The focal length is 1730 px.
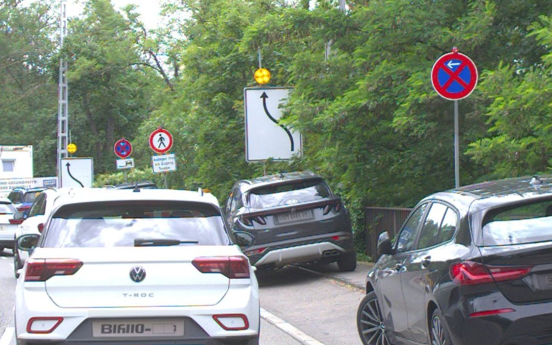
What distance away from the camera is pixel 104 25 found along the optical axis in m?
68.1

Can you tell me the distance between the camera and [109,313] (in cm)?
1155

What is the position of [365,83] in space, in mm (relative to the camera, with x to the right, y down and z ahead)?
(1677, -1663, 32671)

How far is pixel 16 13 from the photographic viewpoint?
250ft

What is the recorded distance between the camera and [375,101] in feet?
89.9

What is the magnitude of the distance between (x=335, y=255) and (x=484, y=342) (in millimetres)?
14552

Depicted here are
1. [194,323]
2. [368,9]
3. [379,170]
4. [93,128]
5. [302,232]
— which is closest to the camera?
[194,323]

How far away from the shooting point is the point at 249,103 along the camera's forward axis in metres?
43.8

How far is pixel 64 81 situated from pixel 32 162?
486 centimetres

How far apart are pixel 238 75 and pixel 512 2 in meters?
14.2

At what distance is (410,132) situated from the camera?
1160 inches

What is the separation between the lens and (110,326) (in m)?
11.5

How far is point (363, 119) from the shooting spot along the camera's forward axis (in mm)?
27941

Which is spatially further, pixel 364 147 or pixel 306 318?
pixel 364 147

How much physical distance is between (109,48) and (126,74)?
4.75 feet

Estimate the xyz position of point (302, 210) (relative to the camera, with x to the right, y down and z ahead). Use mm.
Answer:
(390, 559, 26068)

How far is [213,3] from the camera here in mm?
51583

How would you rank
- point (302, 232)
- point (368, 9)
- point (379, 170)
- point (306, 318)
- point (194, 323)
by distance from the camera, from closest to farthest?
point (194, 323), point (306, 318), point (302, 232), point (379, 170), point (368, 9)

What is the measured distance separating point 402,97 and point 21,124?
50.3 m

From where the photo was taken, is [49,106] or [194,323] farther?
[49,106]

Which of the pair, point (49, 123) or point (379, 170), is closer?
point (379, 170)

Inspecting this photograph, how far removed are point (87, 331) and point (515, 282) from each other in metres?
2.92

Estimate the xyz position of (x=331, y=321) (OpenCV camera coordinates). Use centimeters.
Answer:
(64, 169, 1976)
